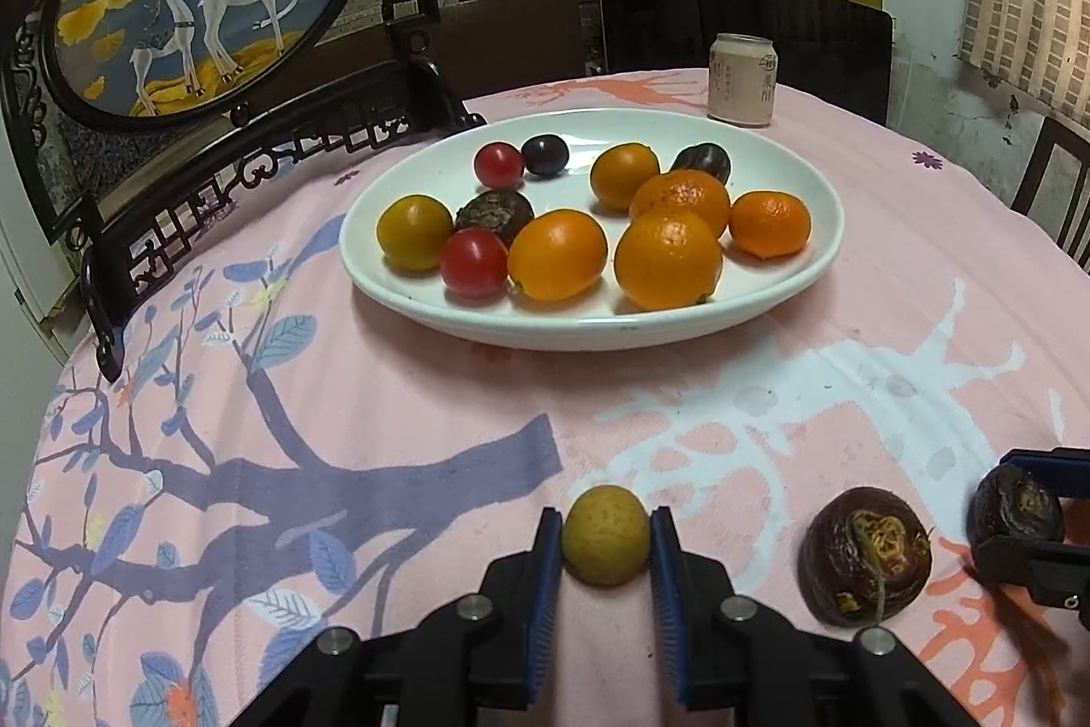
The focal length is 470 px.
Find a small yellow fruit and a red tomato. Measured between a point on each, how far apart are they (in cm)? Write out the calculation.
Small yellow fruit: at (605, 534), depth: about 10.9 cm
Red tomato: at (475, 255), depth: about 17.0 cm
Gap in the image plane: about 10.3 cm
Depth gap = 17.0 - 10.9 = 6.1 cm
Distance = sqrt(gap in the image plane^2 + depth gap^2) = sqrt(10.3^2 + 6.1^2) = 12.0 cm
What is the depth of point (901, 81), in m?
1.02
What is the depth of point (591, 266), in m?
0.17
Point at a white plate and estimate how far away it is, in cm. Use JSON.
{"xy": [597, 323], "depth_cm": 13.3}
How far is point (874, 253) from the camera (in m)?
0.22
